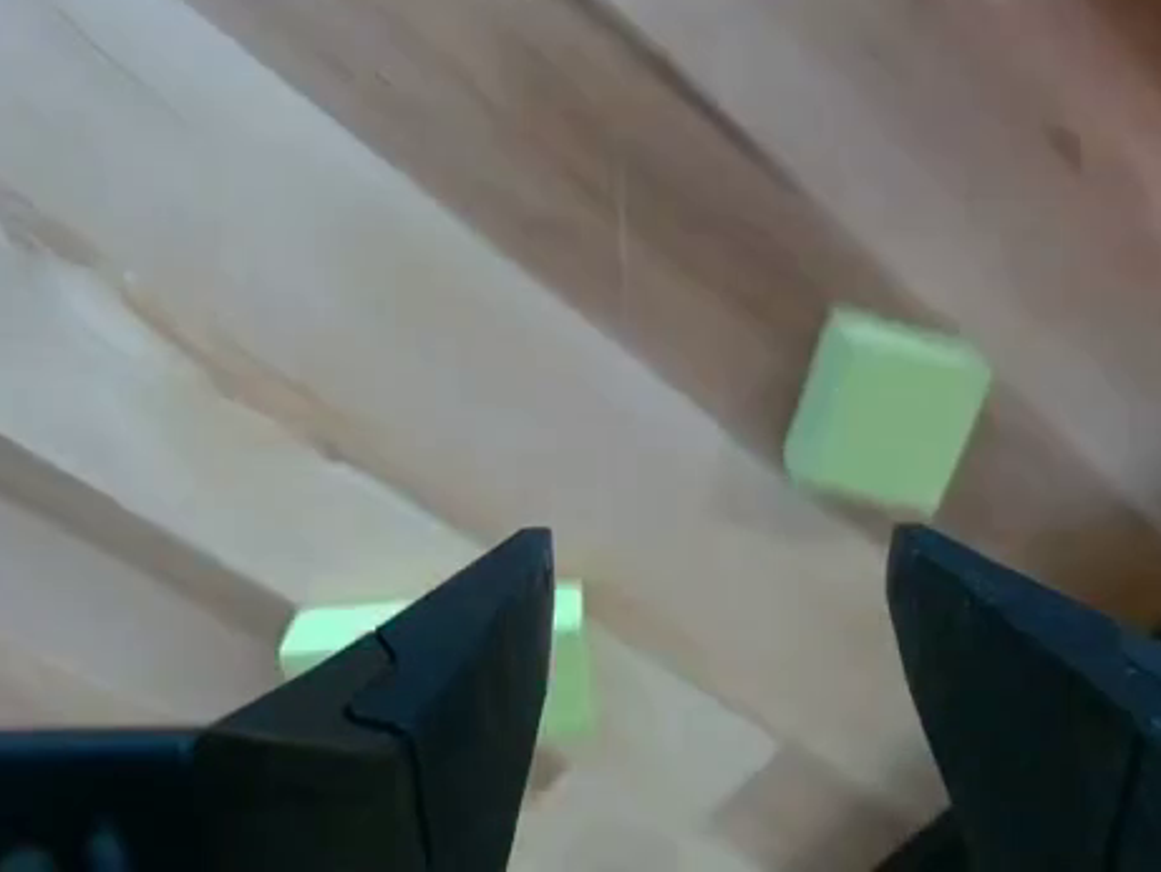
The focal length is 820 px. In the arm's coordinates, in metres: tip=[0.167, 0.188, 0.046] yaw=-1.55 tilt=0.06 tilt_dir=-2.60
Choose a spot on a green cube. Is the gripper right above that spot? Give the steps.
Green cube: at (887, 417)
Spot straight below the gripper: (701, 396)
Error right in the picture ≈ 0.038 m
Error up in the picture ≈ -0.005 m
Picture right, in the arm's axes = (cos(yaw), sin(yaw)) = (cos(-1.55), sin(-1.55)) = (0.021, -1.000)
Picture up, in the arm's axes = (-sin(yaw), cos(yaw)) = (1.000, 0.021)
Move = error right × picture right + error up × picture up = 0.038 × (0.021, -1.000) + (-0.005) × (1.000, 0.021) = (-0.004, -0.038) m
Goal = tip + move = (0.167, 0.188) + (-0.004, -0.038) = (0.163, 0.150) m
Distance to move = √((-0.004)² + (-0.038)²) = 0.038 m
Lined up (within 0.02 m)? 0.038 ≥ 0.02, so no
